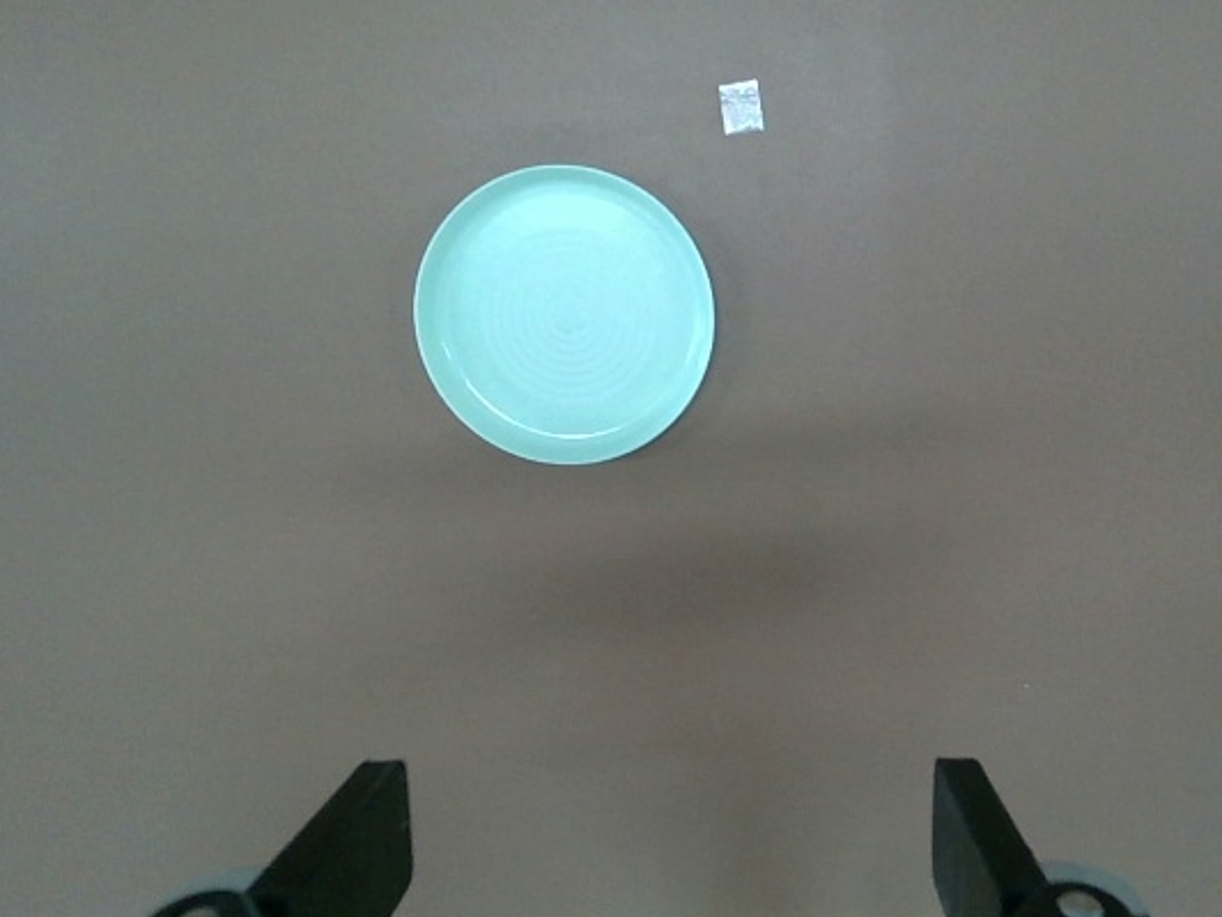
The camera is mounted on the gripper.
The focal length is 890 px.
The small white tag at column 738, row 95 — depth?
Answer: 54.2 centimetres
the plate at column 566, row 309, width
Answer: 18.5 centimetres
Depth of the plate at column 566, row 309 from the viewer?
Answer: 56.5 centimetres
